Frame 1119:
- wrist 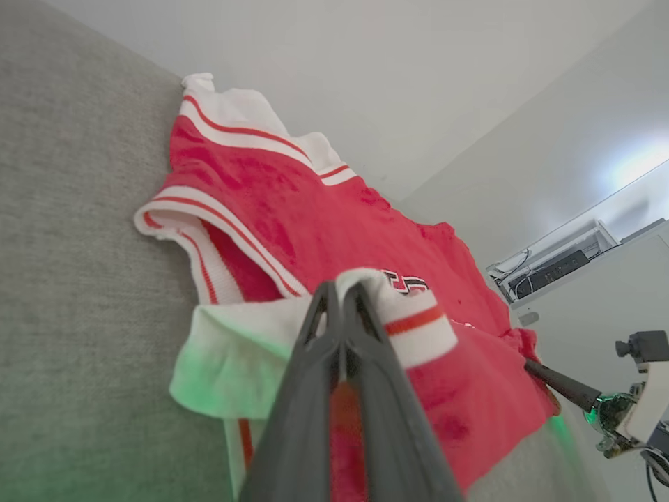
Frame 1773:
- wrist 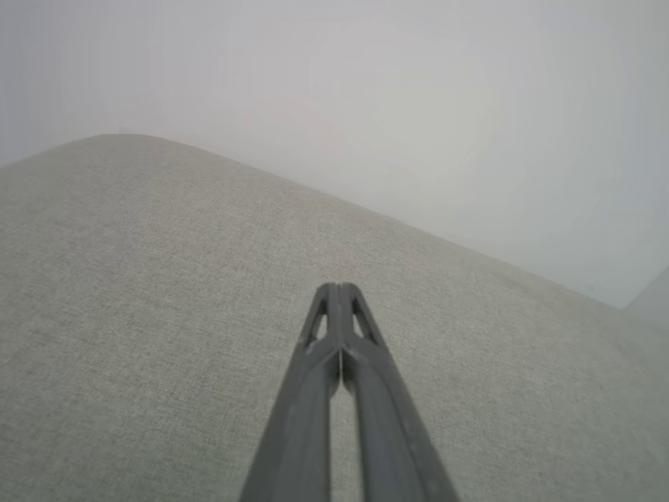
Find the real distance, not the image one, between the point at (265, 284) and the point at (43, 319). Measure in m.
0.143 metres
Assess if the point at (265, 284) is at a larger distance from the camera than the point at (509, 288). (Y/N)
N
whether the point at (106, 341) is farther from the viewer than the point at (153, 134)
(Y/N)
N
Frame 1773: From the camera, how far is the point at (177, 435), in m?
0.184 metres
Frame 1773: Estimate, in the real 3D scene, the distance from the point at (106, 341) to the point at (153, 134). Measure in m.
0.552 metres
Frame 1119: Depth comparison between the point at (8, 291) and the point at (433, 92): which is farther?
The point at (433, 92)
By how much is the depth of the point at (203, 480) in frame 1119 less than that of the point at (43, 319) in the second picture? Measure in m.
0.108 metres
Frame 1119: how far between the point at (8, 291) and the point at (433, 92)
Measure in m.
0.558 metres
